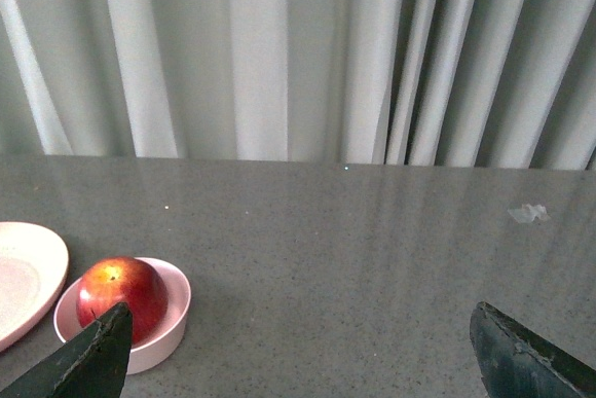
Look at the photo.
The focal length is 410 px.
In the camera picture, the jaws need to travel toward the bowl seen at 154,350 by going down.
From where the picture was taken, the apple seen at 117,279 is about 34.1 cm away.
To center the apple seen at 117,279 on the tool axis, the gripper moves 13.4 cm left and 14.3 cm down.
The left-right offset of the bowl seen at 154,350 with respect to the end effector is 10.5 cm left.
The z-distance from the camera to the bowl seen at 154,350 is 34.8 cm.
